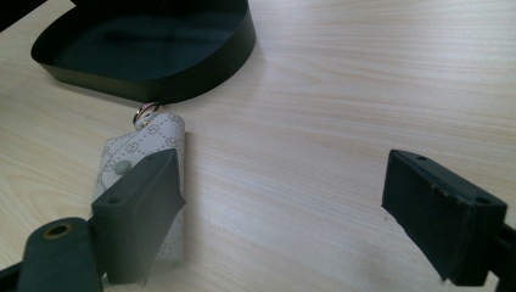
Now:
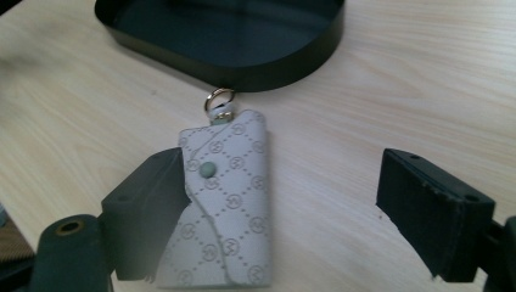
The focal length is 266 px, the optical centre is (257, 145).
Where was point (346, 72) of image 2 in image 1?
[257, 73]
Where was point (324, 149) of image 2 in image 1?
[238, 138]
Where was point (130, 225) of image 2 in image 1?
on the gripper
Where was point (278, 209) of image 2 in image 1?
[196, 198]
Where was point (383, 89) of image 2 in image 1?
[288, 82]
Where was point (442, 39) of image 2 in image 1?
[334, 36]
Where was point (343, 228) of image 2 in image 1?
[254, 202]
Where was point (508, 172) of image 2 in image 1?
[387, 130]
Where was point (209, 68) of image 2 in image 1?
[133, 85]
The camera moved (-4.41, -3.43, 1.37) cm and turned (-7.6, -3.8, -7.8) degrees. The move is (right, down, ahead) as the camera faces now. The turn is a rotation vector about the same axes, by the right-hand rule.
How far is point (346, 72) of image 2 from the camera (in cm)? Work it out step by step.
Match in image 1: (257, 73)
Lens distortion: small
Corrected for the turn = (257, 73) rotated by (7.6, 3.8, 7.8) degrees = (288, 35)
Parallax in x = 288 - 346 = -58 px
Pixels from centre = 288 - 257 = 31 px
Depth = (focal length × move right - pixels from centre × move ahead) / parallax = (266 × (-4.41) - 31 × 1.37) / (-58) = (-1173.06 - 42.47) / (-58) = -1215.53 / (-58) = 21.0 cm
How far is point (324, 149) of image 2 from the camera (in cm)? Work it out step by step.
Match in image 1: (238, 138)
Lens distortion: small
Corrected for the turn = (238, 138) rotated by (7.6, 3.8, 7.8) degrees = (259, 101)
Parallax in x = 259 - 324 = -65 px
Pixels from centre = 259 - 257 = 2 px
Depth = (focal length × move right - pixels from centre × move ahead) / parallax = (266 × (-4.41) - 2 × 1.37) / (-65) = (-1173.06 - 2.74) / (-65) = -1175.8 / (-65) = 18.1 cm
